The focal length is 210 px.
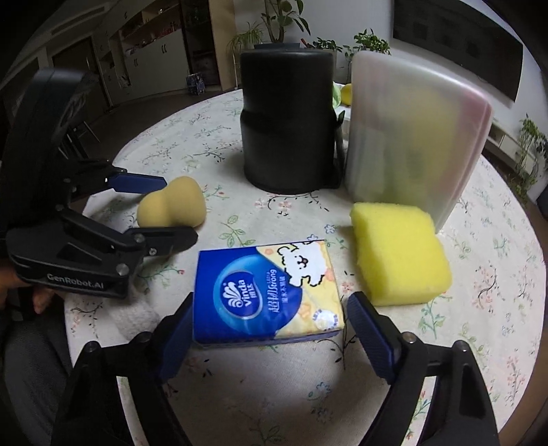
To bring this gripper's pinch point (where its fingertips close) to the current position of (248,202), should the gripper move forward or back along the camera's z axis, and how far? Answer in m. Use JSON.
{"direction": "forward", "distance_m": 0.039}

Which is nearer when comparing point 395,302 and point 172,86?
point 395,302

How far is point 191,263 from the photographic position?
0.138m

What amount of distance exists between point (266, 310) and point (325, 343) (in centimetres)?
4.3

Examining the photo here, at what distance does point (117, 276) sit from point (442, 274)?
0.580 ft

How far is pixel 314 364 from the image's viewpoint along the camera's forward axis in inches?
3.83

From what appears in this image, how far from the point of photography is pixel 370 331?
0.268 feet

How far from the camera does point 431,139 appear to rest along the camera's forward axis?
90mm

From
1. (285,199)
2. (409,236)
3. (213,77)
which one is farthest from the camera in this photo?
(213,77)

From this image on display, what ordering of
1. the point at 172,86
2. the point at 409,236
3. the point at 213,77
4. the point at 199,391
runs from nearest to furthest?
the point at 199,391 → the point at 409,236 → the point at 213,77 → the point at 172,86

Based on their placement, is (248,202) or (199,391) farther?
(248,202)

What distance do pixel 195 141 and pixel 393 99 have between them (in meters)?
0.236

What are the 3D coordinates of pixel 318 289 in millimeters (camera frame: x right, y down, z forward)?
(21, 24, 97)

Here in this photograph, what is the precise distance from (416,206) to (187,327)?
16.4 centimetres

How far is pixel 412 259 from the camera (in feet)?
0.335

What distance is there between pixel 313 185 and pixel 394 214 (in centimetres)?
7.2

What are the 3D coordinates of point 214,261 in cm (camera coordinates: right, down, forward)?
(-3.2, 1.3, 10.8)

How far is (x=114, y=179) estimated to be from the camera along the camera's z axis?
0.442ft

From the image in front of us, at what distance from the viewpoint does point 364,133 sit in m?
0.117

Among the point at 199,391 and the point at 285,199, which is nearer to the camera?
the point at 199,391

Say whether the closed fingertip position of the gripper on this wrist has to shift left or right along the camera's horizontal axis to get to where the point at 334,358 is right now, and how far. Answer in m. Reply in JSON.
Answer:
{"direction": "right", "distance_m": 0.031}

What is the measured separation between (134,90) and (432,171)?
4.098 meters

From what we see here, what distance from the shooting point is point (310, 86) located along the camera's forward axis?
10.7 cm

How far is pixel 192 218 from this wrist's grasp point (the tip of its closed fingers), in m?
0.078

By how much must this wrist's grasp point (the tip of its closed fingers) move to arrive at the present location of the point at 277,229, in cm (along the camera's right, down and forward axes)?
(0.1, -4.3, 2.1)

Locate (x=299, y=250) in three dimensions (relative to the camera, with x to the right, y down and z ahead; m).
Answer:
(0.013, 0.006, 0.111)

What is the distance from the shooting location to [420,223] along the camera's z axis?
0.376ft
